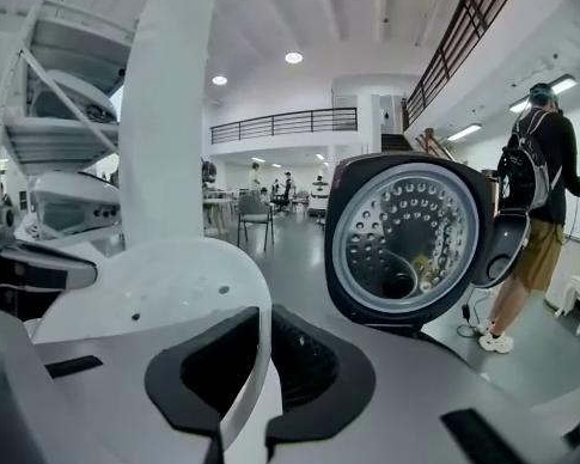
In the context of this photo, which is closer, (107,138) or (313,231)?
(107,138)

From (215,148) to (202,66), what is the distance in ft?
21.580

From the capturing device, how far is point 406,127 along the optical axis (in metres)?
4.500

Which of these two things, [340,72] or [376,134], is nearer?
[376,134]

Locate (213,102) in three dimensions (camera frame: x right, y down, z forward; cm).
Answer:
(-275.8, -488.5, 540.8)

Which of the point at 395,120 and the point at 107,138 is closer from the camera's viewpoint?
the point at 107,138

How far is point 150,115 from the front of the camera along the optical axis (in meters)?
0.401

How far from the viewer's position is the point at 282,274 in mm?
2032

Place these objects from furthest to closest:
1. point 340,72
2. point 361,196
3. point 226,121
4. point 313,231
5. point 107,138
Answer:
point 226,121, point 340,72, point 313,231, point 107,138, point 361,196

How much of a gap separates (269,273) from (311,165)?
4608 mm

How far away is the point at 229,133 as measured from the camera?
5825 millimetres

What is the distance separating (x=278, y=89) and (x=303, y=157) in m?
2.456

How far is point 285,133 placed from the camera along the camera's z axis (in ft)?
17.796

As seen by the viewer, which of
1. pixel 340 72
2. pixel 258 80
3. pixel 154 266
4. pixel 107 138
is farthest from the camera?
pixel 258 80

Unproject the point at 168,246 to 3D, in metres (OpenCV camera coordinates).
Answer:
(-0.121, 0.017, 0.156)

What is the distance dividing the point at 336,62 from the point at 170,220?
21.181 ft

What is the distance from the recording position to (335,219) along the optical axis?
23.6 cm

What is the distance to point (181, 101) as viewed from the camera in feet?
1.568

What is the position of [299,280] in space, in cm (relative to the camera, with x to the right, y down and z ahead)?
(10.9, 52.4, 194.3)

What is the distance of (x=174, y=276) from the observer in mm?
153

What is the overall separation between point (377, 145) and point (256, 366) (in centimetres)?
234.1

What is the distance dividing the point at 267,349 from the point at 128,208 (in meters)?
0.679

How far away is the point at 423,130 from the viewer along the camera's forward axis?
3.264m
